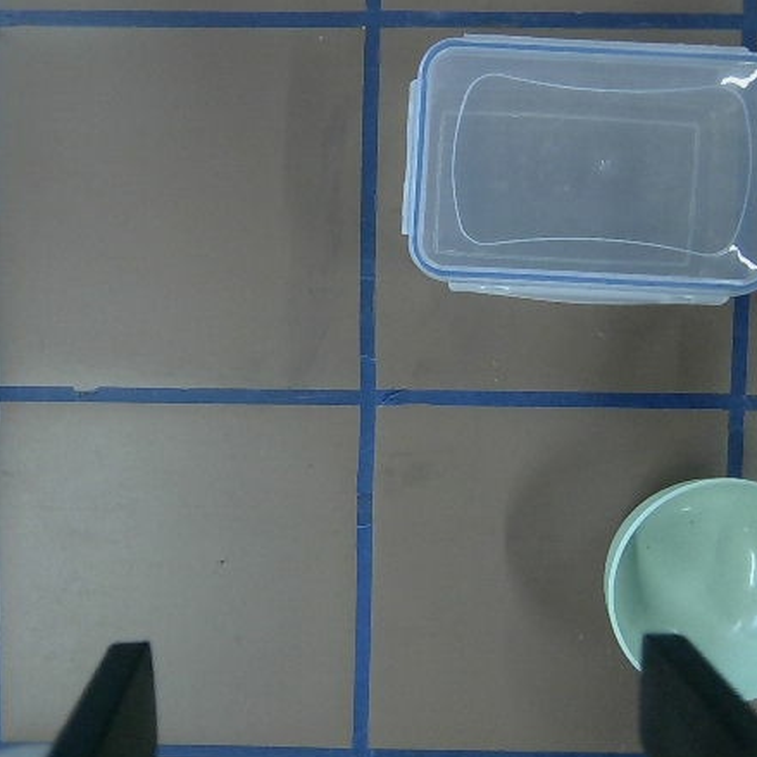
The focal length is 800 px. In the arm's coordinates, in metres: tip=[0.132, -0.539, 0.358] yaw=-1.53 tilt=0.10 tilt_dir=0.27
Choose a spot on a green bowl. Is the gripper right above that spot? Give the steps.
Green bowl: at (721, 564)
Going straight down, the gripper lands at: (366, 456)
Gap right in the image ≈ 0.229 m
Gap up in the image ≈ -0.073 m
Image right, in the arm's axes = (cos(yaw), sin(yaw)) = (cos(-1.53), sin(-1.53)) = (0.041, -0.999)
Image up, in the arm's axes = (-sin(yaw), cos(yaw)) = (0.999, 0.041)
Move = gap right · image right + gap up · image up = 0.229 · (0.041, -0.999) + (-0.073) · (0.999, 0.041) = (-0.064, -0.232) m
Goal = tip + move = (0.132, -0.539) + (-0.064, -0.232) = (0.068, -0.771) m
Distance to move = √((-0.064)² + (-0.232)²) = 0.241 m
Lined up (within 0.02 m)? 0.241 ≥ 0.02, so no
